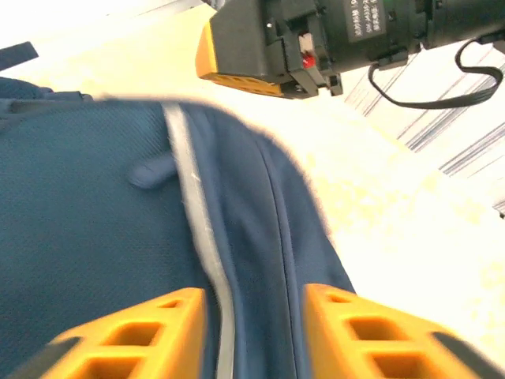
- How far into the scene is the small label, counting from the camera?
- 173 millimeters.
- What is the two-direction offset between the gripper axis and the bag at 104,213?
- 98 millimeters to the left / 33 millimeters down.
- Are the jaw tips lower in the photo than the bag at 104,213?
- Yes.
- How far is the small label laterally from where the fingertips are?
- 65 millimeters to the right.
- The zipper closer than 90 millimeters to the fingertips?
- No.
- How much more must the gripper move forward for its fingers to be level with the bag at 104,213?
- 105 millimeters.
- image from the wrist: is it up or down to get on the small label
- Up.
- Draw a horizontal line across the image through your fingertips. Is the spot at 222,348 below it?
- Yes.
